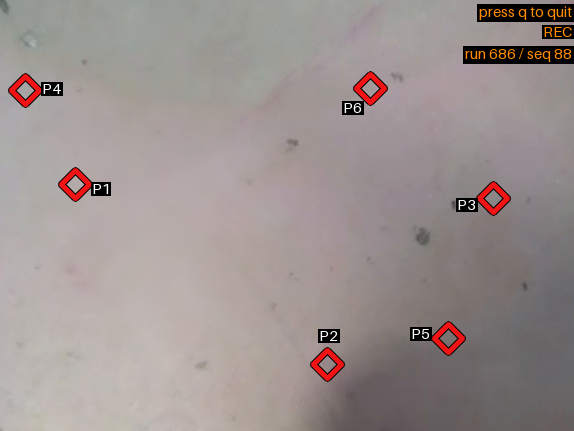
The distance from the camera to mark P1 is 122 millimeters.
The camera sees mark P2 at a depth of 115 millimeters.
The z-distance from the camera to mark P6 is 113 millimeters.
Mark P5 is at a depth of 111 millimeters.
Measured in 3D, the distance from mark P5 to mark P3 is 28 millimeters.
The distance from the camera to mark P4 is 124 millimeters.
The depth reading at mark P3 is 109 millimeters.
